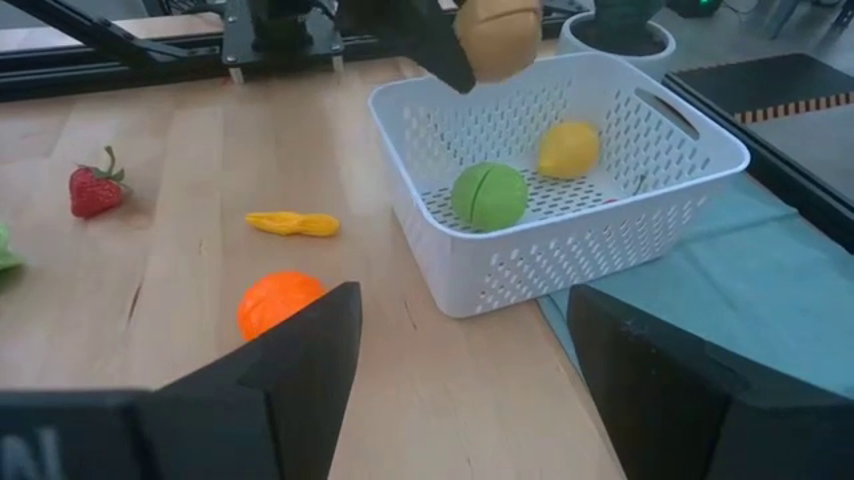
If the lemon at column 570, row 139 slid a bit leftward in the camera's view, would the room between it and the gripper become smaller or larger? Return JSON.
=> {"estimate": "smaller"}
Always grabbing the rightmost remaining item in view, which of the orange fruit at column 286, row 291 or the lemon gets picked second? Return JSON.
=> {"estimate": "the orange fruit"}
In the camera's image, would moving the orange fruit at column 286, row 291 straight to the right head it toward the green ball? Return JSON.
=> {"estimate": "yes"}
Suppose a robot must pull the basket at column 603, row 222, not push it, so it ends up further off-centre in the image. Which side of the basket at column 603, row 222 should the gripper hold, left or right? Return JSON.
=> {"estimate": "right"}
